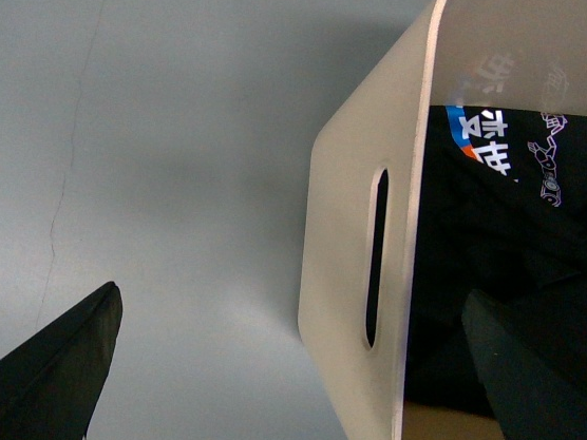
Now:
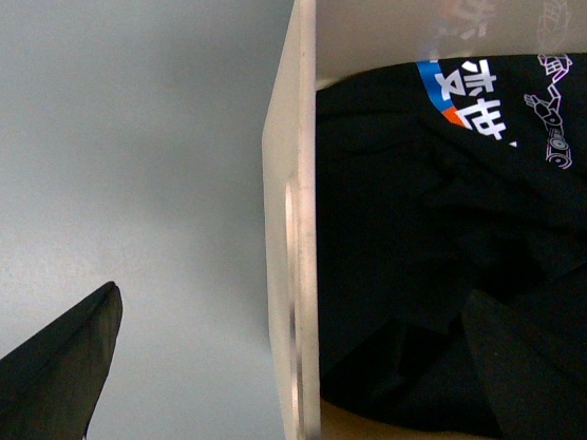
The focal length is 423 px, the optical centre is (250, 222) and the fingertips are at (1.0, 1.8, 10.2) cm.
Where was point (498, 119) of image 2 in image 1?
[505, 160]
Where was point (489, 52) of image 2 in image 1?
[503, 105]
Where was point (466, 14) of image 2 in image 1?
[487, 73]
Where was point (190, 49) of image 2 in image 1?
[261, 70]
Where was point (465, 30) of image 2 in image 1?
[486, 85]
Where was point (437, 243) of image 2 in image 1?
[448, 252]
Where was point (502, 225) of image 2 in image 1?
[502, 244]
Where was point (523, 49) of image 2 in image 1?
[530, 106]
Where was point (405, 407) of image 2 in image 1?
[413, 384]
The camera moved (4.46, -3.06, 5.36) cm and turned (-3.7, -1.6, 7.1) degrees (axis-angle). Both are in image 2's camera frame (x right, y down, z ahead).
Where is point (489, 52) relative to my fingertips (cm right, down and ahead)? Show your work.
Same point in image 1: (503, 105)
Lens distortion: small, but the point shifts too little to triangulate reliably
Depth ≈ 26.5 cm
Right of the camera ≈ 15.1 cm
Down from the camera ≈ -10.8 cm
Offset = (right, down, depth) - fingertips = (15.1, -10.8, 26.5) - (1.0, 1.8, 10.2) = (14.1, -12.6, 16.3) cm
Would closing now pinch that exact spot? no
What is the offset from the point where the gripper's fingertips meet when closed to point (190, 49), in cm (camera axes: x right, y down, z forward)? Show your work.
Same point in image 1: (261, 70)
Lens distortion: small
Without the rotation = (261, 70) rotated by (3.7, 1.6, -7.1) degrees = (252, 37)
Disparity in x = 252 - 190 = 62 px
Pixels from centre = 252 - 250 = 2 px
Depth = (focal length × move right - pixels from centre × move ahead) / disparity = (423 × 4.46 - 2 × 5.36) / 62 = (1886.58 - 10.72) / 62 = 1875.86 / 62 = 30.3 cm
Right of the camera = (x - centre x) × depth / focal length = (190 - 250) × 30.3 / 423 = -4.3 cm
Down from the camera = (y - centre y) × depth / focal length = (49 - 222) × 30.3 / 423 = -12.4 cm
Offset = (right, down, depth) - fingertips = (-4.3, -12.4, 30.3) - (1.0, 1.8, 10.2) = (-5.3, -14.2, 20.1) cm
Would closing now pinch that exact spot? no
